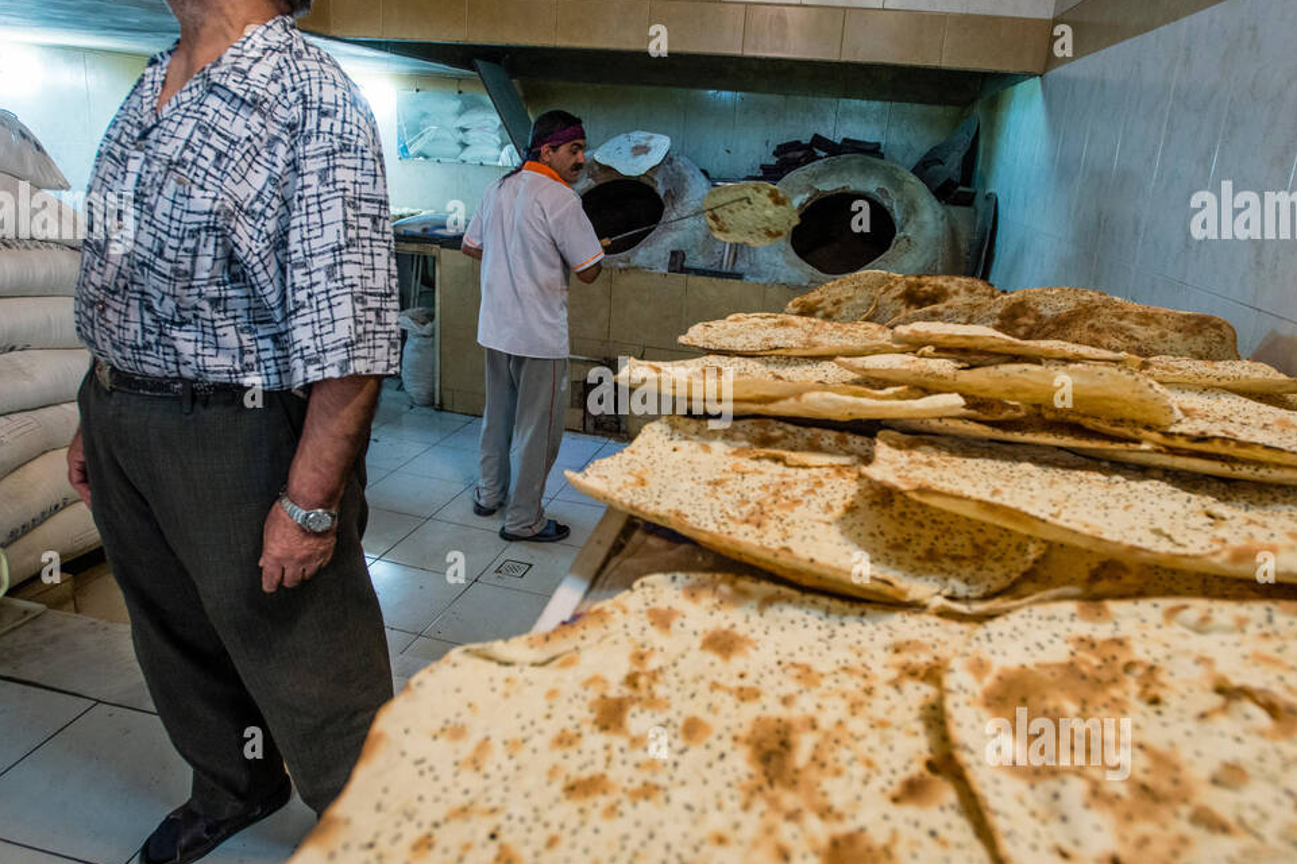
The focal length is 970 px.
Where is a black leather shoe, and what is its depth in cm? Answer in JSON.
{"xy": [199, 833], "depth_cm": 173.5}
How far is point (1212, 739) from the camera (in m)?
0.827
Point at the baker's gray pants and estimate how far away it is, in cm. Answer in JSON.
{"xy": [223, 604], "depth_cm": 145.6}
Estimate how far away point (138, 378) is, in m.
1.403
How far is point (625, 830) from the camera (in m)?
0.806
